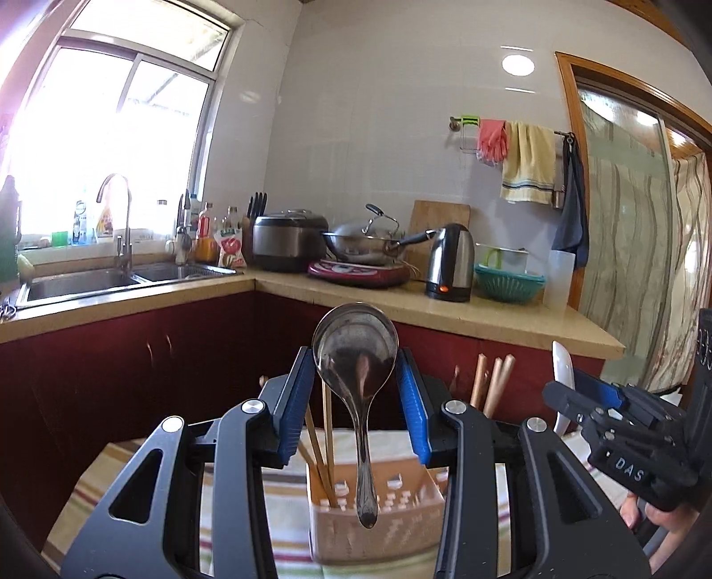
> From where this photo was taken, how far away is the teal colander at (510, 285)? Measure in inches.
~31.7in
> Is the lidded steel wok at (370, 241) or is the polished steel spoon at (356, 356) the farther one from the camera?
The lidded steel wok
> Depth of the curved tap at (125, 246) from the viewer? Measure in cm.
~76.2cm
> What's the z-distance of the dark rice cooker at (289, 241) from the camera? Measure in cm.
~99.2cm
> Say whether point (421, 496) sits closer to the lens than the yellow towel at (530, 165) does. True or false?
True
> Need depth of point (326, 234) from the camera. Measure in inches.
~37.8in
